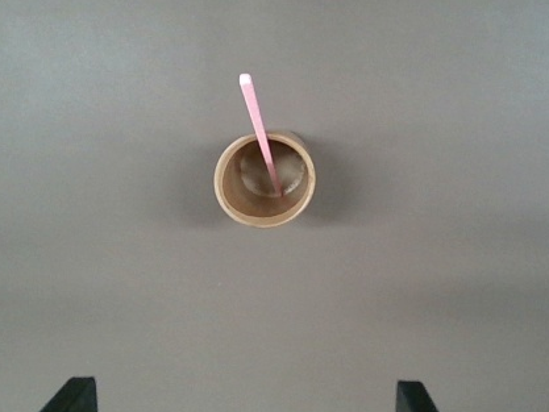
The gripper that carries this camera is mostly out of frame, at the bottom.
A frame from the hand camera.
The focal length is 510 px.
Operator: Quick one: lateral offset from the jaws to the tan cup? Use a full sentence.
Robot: Taken left-right from the claw, the tan cup is located 0.024 m to the left.
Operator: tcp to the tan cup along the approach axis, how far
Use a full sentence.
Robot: The remaining forward travel before the fingers are even with the tan cup is 0.305 m.
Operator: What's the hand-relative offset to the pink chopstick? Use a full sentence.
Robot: Relative to the jaws and in their own frame, the pink chopstick is 0.012 m to the left, 0.116 m up and 0.188 m forward.
